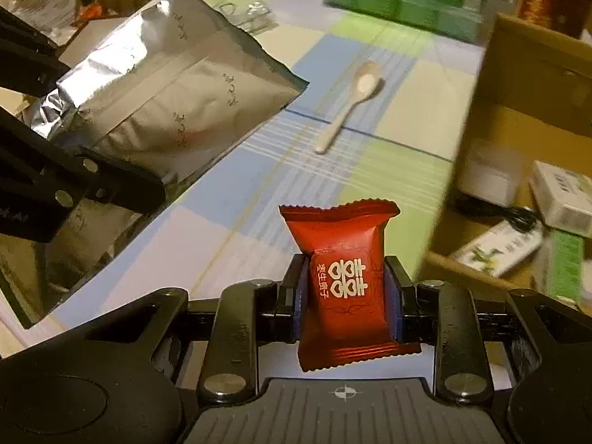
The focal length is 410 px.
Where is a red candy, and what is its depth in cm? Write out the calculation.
Location: (344, 316)
Edge pixels: (337, 207), (360, 360)
Size in the image = √((360 − 337)² + (360 − 207)²) = 155 px
True size ≈ 5.3 cm
Depth = focal length × true size / size in the image = 410 × 5.3 / 155 = 14.0 cm
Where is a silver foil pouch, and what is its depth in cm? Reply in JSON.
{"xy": [179, 83], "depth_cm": 17.4}
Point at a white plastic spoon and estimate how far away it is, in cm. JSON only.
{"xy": [368, 76], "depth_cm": 51.2}
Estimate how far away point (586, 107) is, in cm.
44.3
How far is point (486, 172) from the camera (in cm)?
39.4
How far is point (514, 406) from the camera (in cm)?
5.0
